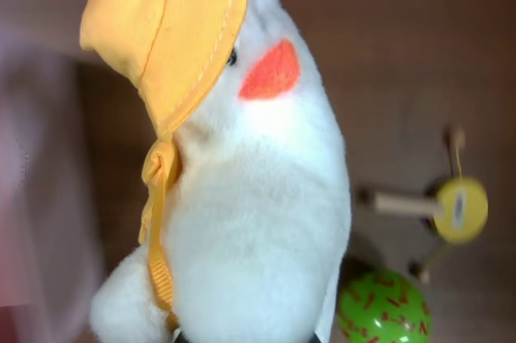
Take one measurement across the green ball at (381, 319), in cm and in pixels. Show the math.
Actual span ≈ 5.9 cm
Edges: (346, 337), (423, 299)
Span in the image = √((423 - 346)² + (337 - 299)²) = 86 px
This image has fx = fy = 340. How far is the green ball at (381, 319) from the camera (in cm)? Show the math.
Depth = focal length · actual span / span in the image = 340 · 5.9 / 86 = 23.3 cm
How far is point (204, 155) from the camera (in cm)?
8.0
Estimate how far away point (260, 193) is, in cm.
7.3
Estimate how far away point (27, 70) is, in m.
0.204
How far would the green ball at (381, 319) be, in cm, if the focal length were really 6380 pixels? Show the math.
Depth = focal length · actual span / span in the image = 6380 · 5.9 / 86 = 437.7 cm
